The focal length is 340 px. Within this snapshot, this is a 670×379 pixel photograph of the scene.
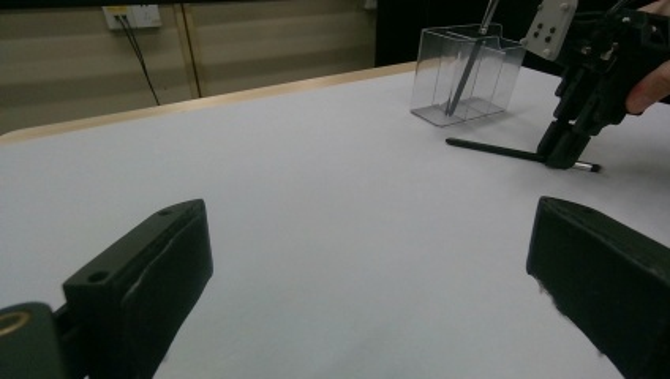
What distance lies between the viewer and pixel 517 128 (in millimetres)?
415

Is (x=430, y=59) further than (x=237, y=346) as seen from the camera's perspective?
Yes

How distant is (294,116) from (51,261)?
0.914 ft

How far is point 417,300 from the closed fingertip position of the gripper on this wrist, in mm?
117

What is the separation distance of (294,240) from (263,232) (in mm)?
25

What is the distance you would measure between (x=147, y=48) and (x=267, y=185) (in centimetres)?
129.3

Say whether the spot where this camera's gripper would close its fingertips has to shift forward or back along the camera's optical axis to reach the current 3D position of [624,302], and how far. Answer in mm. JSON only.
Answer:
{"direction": "back", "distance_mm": 49}

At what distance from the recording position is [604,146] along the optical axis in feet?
1.258

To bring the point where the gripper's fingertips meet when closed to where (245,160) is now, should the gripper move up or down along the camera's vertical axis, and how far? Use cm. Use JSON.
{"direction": "up", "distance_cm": 3.7}

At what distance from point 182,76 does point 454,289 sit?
148.8cm

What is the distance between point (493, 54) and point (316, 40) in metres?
1.393

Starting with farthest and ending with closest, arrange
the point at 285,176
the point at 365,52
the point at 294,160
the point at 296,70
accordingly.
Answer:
the point at 365,52 → the point at 296,70 → the point at 294,160 → the point at 285,176

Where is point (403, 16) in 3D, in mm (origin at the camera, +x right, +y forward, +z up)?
(263, 1321, 672)

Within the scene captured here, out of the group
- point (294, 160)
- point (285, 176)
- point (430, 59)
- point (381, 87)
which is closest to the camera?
point (285, 176)

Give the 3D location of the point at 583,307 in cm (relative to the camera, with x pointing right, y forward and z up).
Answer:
(5.4, 7.5, -2.6)

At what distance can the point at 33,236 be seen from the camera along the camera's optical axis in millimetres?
241

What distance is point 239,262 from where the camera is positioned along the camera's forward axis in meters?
0.227

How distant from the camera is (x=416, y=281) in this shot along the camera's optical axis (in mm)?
218

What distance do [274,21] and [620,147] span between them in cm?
142.6

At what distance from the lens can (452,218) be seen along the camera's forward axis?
0.890 feet

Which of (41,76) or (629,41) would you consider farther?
(41,76)

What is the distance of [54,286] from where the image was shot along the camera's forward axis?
207 mm

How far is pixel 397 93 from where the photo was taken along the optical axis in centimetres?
50.0

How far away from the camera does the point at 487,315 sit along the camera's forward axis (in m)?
0.199

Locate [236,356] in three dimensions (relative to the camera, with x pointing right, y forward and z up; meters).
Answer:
(-0.051, 0.175, -0.085)

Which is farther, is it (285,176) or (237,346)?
(285,176)

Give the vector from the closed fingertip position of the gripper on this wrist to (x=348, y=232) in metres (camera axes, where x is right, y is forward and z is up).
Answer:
(0.000, 0.140, -0.024)
